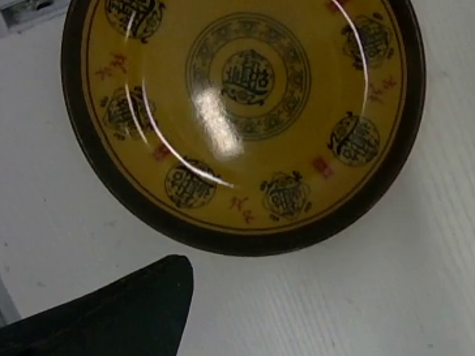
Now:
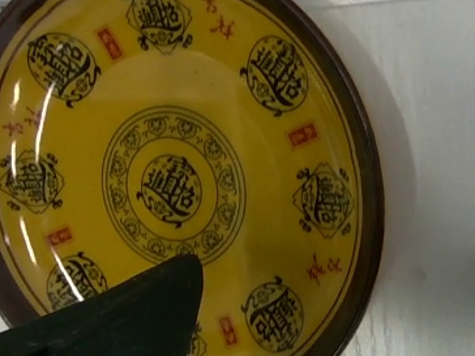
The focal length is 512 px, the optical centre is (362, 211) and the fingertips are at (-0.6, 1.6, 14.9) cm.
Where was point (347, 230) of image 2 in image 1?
[392, 53]
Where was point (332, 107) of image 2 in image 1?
out of view
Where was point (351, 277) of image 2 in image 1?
[406, 84]
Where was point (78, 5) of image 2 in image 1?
out of view
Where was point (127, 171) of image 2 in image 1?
[208, 77]
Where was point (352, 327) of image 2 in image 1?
[418, 119]
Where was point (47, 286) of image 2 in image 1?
[166, 191]
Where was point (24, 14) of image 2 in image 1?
out of view
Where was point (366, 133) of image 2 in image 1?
out of view
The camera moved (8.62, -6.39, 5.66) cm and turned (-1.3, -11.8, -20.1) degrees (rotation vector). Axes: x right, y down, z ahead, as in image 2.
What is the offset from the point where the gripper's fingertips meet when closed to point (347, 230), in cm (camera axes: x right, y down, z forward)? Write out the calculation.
Same point in image 1: (392, 53)
Lens distortion: small
Corrected for the turn = (392, 53) rotated by (1.3, 11.8, 20.1) degrees = (558, 73)
Shift in x = 558 - 347 = 211 px
Pixels from centre = 558 - 362 = 196 px
Depth = (focal length * move right - pixels from centre * move ahead) / shift = (512 * 8.62 - 196 * 5.66) / 211 = (4413.44 - 1109.36) / 211 = 3304.08 / 211 = 15.7 cm
Right of the camera = (x - centre x) * depth / focal length = (347 - 362) * 15.7 / 512 = -0.5 cm
Down from the camera = (y - centre y) * depth / focal length = (230 - 211) * 15.7 / 512 = 0.6 cm
From the fingertips = (right, down, depth) - fingertips = (-0.5, 0.6, 15.7) - (-0.6, 1.6, 14.9) = (0.1, -1.0, 0.8) cm
Between the fingers? maybe
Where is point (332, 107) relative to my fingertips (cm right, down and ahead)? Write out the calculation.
Same point in image 1: out of view, so can't triangulate
Estimated depth: about 15.3 cm
Right of the camera = (x - centre x) * depth / focal length = (332 - 362) * 15.3 / 512 = -0.9 cm
Down from the camera = (y - centre y) * depth / focal length = (107 - 211) * 15.3 / 512 = -3.1 cm
From the fingertips = (right, down, depth) - fingertips = (-0.9, -3.1, 15.3) - (-0.6, 1.6, 14.9) = (-0.3, -4.7, 0.4) cm
Between the fingers? no
